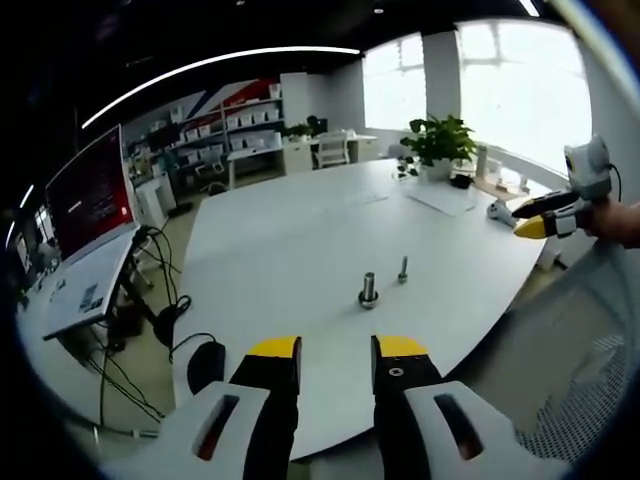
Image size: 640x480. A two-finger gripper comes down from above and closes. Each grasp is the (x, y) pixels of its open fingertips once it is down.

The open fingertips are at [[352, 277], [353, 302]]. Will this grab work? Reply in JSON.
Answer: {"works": false, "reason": "misses"}

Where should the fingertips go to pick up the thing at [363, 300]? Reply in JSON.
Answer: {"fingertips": [[354, 288], [382, 287]]}

